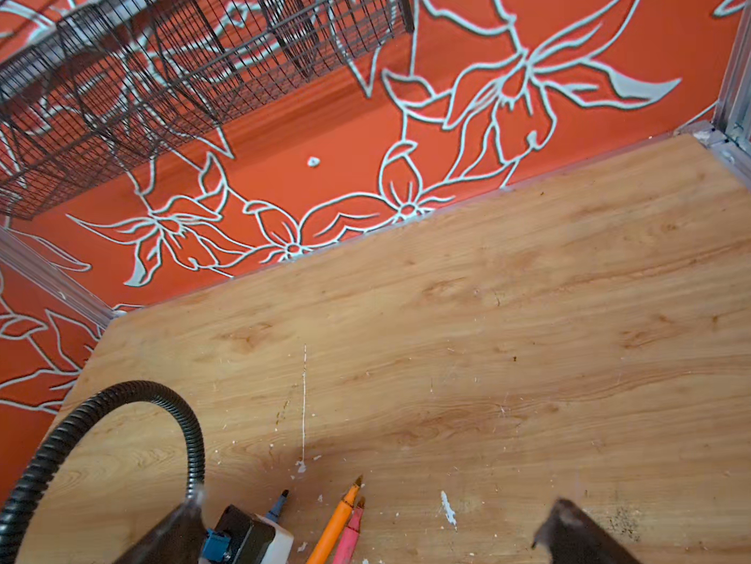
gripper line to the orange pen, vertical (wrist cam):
264 mm down
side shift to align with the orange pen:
50 mm left
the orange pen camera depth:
348 mm
